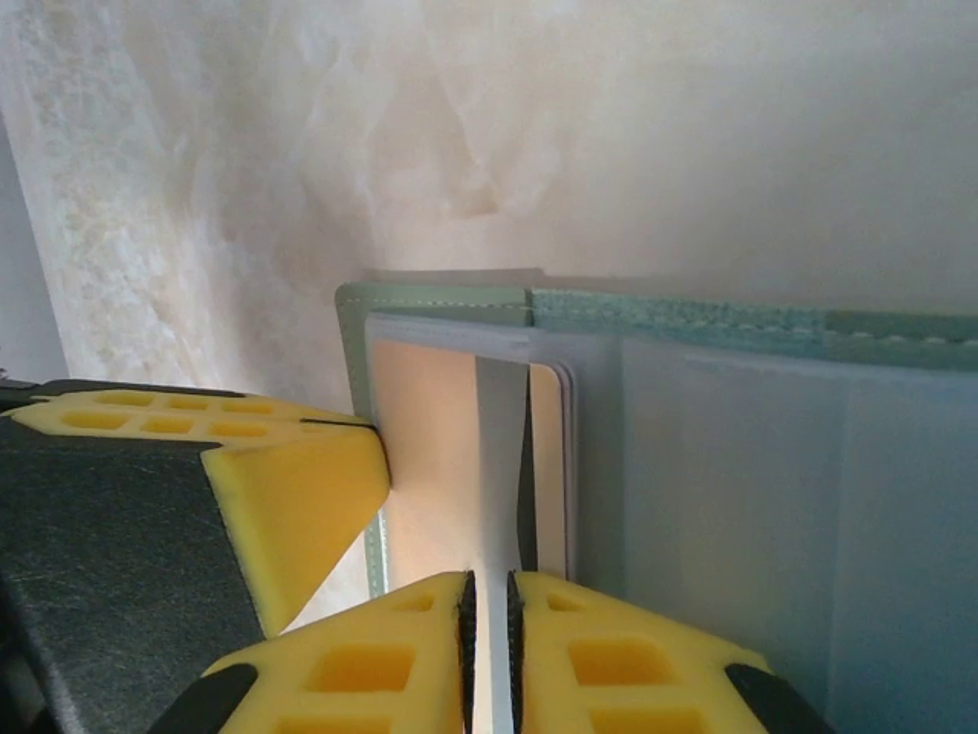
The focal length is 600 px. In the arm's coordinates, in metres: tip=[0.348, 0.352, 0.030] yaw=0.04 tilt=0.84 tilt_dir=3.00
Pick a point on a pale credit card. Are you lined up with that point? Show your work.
Pale credit card: pixel (443, 459)
Going straight down, the gripper lands at: (529, 578)
Offset right in the image ≈ -0.024 m
Offset up in the image ≈ 0.012 m
Image right, in the arm's axes = (cos(yaw), sin(yaw)) = (cos(0.04), sin(0.04)) = (0.999, 0.040)
Image up, in the arm's axes = (-sin(yaw), cos(yaw)) = (-0.040, 0.999)
Move = offset right · image right + offset up · image up = -0.024 · (0.999, 0.040) + 0.012 · (-0.040, 0.999) = (-0.024, 0.011) m
Goal = tip + move = (0.348, 0.352) + (-0.024, 0.011) = (0.324, 0.363) m
Distance to move = √((-0.024)² + 0.011²) = 0.026 m
Lined up (within 0.02 m)? 0.026 ≥ 0.02, so no
